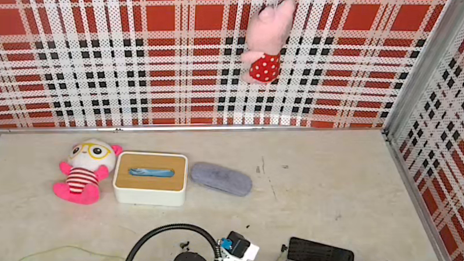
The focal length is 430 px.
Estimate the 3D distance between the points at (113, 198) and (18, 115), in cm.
41.6
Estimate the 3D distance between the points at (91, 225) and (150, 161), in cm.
21.8
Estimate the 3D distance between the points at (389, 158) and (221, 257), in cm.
74.3
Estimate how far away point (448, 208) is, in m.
1.029
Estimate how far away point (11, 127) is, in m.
1.270
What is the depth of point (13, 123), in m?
1.263
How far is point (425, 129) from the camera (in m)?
1.116
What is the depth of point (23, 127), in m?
1.281
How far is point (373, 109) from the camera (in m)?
1.221
